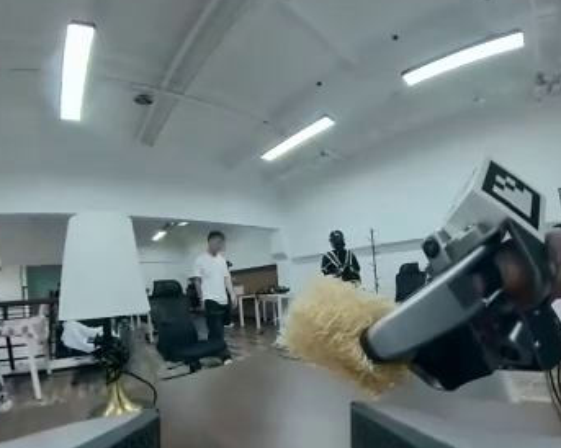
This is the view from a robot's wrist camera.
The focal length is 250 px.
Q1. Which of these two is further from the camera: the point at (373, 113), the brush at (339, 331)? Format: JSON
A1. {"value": "point at (373, 113)"}

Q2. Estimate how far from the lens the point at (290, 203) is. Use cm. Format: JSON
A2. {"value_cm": 542.5}

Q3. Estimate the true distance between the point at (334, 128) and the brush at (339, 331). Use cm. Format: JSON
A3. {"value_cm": 438.0}

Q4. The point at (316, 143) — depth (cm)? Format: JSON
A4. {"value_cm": 445.4}

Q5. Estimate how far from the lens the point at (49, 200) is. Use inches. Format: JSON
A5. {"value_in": 106.2}

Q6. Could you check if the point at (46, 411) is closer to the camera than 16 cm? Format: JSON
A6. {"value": false}

